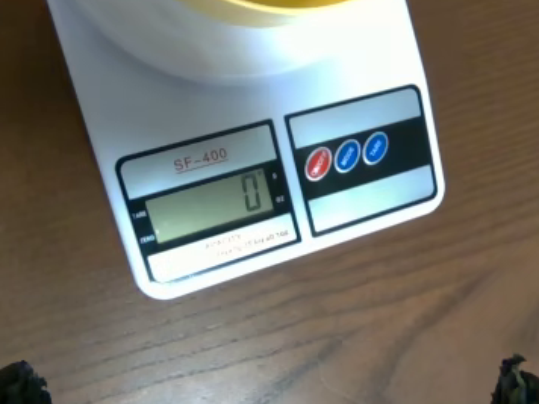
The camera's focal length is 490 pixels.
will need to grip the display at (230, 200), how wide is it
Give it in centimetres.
1.8 cm
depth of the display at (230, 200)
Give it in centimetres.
20.9 cm
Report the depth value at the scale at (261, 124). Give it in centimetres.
20.9 cm
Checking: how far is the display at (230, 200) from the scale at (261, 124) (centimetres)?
3.5 cm
